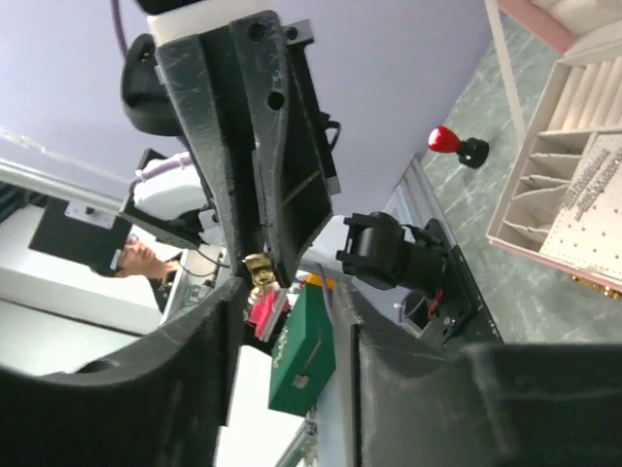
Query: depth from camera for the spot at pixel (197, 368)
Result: 4.3 inches.
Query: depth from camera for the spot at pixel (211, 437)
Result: 4.8 inches.
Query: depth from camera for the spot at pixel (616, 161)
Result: 11.1 inches.
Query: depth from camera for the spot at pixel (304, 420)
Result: 35.0 inches.
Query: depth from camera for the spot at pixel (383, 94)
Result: 28.6 inches.
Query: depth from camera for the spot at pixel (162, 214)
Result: 20.3 inches.
